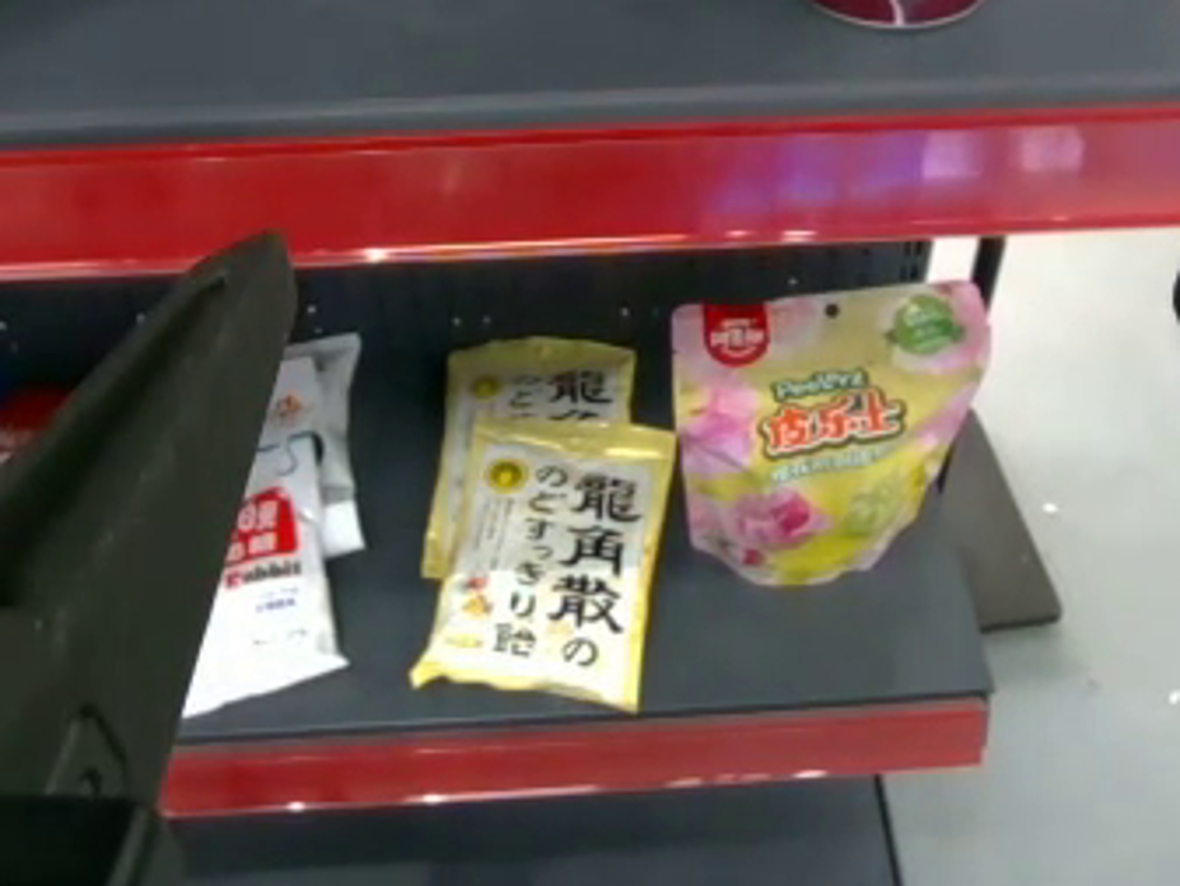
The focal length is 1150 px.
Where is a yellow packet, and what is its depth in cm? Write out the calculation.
Position in the image: (547, 590)
Edges: (462, 546), (652, 574)
Apparent span = sqrt((652 - 462)^2 + (574 - 546)^2) = 192 px
True span: about 12.2 cm
Depth = focal length * true span / apparent span = 1150 * 12.2 / 192 = 73.1 cm
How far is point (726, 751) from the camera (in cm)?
69.7
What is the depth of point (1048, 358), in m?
1.630
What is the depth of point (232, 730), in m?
0.661
